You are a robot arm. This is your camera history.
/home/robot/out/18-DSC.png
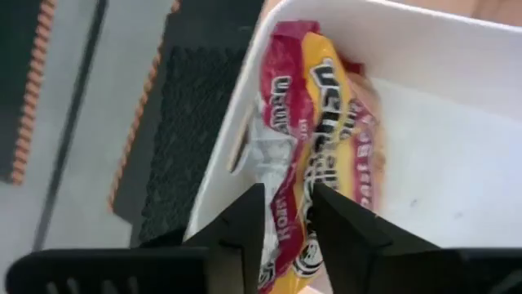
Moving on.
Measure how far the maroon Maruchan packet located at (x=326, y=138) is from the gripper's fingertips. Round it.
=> 3 cm
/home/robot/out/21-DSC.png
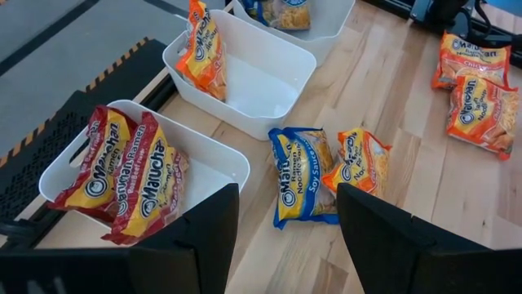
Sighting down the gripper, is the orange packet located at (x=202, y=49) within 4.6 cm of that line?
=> no
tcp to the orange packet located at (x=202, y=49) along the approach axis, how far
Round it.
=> 29 cm
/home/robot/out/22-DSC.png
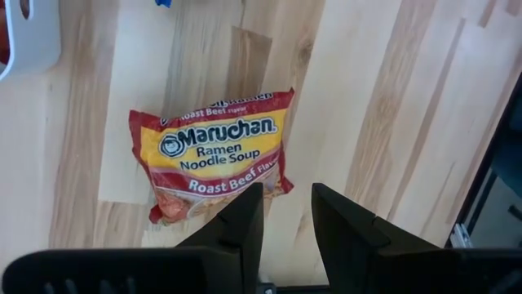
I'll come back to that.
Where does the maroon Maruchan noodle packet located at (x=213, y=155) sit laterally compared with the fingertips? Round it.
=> left by 5 cm
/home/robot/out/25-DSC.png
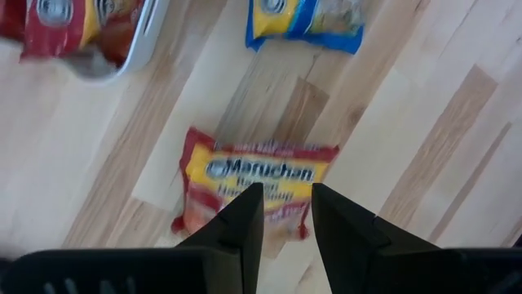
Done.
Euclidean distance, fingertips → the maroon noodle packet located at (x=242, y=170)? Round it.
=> 12 cm
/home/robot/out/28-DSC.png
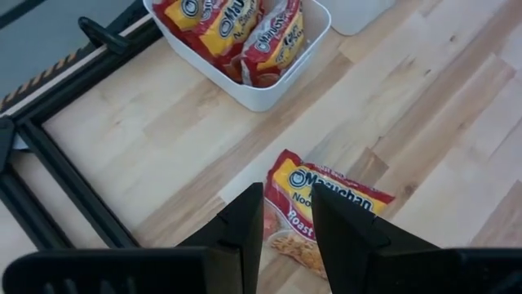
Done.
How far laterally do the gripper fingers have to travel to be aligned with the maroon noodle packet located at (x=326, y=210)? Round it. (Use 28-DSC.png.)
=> right by 1 cm
